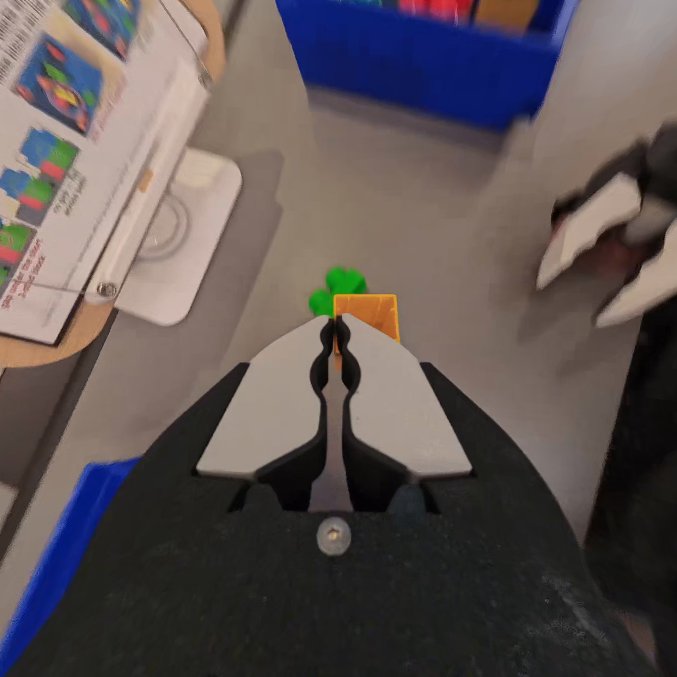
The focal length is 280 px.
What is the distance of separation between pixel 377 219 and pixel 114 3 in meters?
0.266

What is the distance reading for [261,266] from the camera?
1.157ft

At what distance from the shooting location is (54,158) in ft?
0.632

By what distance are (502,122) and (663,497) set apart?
438 millimetres

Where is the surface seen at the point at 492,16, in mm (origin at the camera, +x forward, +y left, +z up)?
(327, -177, 371)

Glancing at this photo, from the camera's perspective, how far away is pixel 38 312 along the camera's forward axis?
0.669 feet

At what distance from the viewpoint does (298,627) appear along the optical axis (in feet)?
0.130

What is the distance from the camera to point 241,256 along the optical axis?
1.172ft

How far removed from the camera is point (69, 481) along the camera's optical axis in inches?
13.39

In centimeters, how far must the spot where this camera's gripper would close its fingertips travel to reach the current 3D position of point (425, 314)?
20.8

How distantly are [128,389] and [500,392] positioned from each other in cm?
43.5

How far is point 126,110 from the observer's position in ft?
0.700

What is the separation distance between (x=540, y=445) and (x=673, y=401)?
0.158 m

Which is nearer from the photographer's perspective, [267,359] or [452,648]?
[452,648]

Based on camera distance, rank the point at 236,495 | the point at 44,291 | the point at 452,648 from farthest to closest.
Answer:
the point at 44,291 → the point at 236,495 → the point at 452,648

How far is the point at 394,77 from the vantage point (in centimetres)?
31.9

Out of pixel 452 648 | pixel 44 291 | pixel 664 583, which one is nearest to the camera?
pixel 452 648

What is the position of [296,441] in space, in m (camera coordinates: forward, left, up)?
(0.069, 0.010, -0.025)

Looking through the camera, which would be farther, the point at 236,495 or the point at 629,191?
the point at 629,191

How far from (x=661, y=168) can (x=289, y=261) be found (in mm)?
325

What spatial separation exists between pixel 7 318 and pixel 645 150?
469 mm

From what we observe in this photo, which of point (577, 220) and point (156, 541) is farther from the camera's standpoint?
point (577, 220)

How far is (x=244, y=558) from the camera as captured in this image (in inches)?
1.82

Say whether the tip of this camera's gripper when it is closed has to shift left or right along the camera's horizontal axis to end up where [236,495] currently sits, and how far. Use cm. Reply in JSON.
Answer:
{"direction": "left", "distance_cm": 2.0}

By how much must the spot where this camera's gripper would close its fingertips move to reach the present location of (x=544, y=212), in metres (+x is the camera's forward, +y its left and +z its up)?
(0.182, -0.237, 0.135)

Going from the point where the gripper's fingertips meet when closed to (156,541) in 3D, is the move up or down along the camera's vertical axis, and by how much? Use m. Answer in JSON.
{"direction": "down", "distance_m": 0.046}

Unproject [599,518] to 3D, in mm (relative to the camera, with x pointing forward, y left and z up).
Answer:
(329, -302, -209)
